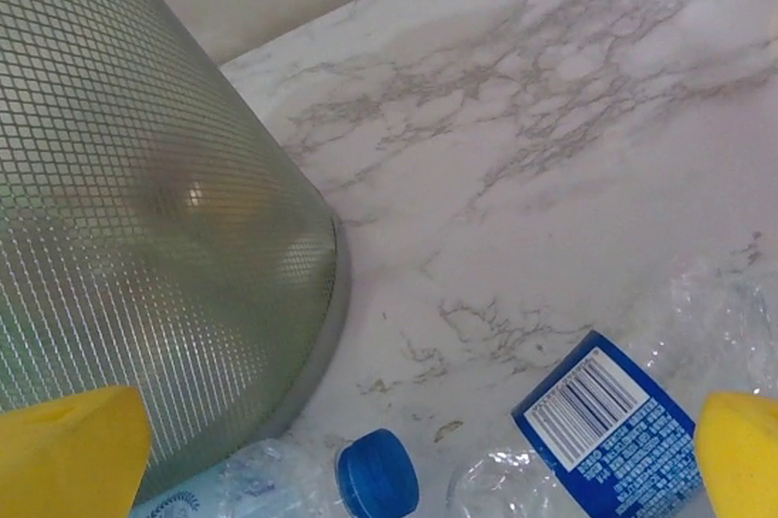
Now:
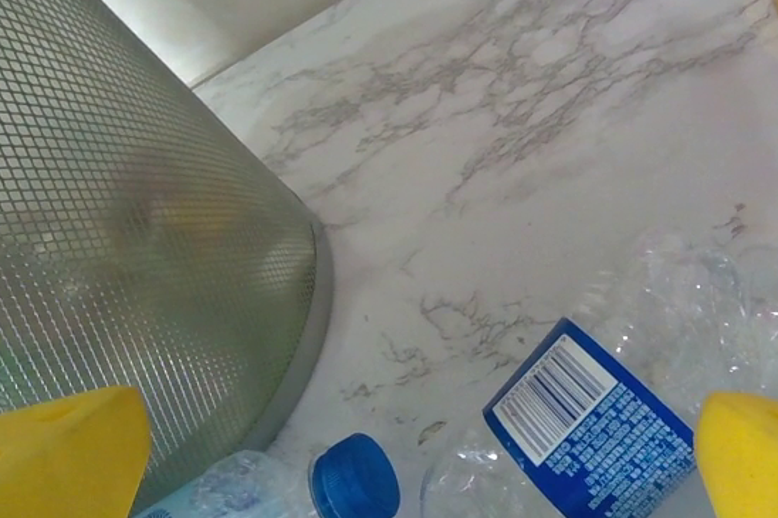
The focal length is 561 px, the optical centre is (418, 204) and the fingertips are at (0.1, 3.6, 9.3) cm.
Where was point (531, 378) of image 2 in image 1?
[563, 387]
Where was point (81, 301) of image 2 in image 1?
[105, 279]
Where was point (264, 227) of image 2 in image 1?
[288, 219]
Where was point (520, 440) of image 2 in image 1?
[552, 446]
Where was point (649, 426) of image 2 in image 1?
[677, 440]
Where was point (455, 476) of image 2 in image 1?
[485, 475]
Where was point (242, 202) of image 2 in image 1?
[268, 191]
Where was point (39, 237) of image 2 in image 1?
[69, 212]
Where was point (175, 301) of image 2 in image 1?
[199, 286]
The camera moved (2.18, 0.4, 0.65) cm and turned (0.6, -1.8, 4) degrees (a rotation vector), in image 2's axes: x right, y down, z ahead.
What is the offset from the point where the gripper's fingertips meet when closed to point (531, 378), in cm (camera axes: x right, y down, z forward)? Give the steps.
In image 1: (563, 387)
Lens distortion: small
Corrected for the turn = (563, 387) rotated by (-0.6, 1.8, -4) degrees = (595, 384)
Disparity in x = 595 - 531 = 64 px
Pixels from centre = 595 - 418 = 177 px
Depth = (focal length * move right - pixels from centre * move ahead) / disparity = (561 * 2.18 - 177 * 0.65) / 64 = (1222.98 - 115.05) / 64 = 1107.93 / 64 = 17.3 cm
Right of the camera = (x - centre x) * depth / focal length = (531 - 418) * 17.3 / 561 = 3.5 cm
Down from the camera = (y - centre y) * depth / focal length = (378 - 204) * 17.3 / 561 = 5.4 cm
Offset = (right, down, depth) - fingertips = (3.5, 5.4, 17.3) - (0.1, 3.6, 9.3) = (3.4, 1.8, 8.0) cm
Between the fingers? no
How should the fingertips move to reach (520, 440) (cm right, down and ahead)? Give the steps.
In image 1: (552, 446)
Lens distortion: small
Corrected for the turn = (552, 446) rotated by (-0.6, 1.8, -4) degrees = (588, 444)
Disparity in x = 588 - 520 = 68 px
Pixels from centre = 588 - 418 = 170 px
Depth = (focal length * move right - pixels from centre * move ahead) / disparity = (561 * 2.18 - 170 * 0.65) / 68 = (1222.98 - 110.5) / 68 = 1112.48 / 68 = 16.4 cm
Right of the camera = (x - centre x) * depth / focal length = (520 - 418) * 16.4 / 561 = 3.0 cm
Down from the camera = (y - centre y) * depth / focal length = (440 - 204) * 16.4 / 561 = 6.9 cm
Offset = (right, down, depth) - fingertips = (3.0, 6.9, 16.4) - (0.1, 3.6, 9.3) = (2.9, 3.3, 7.1) cm
Between the fingers? no
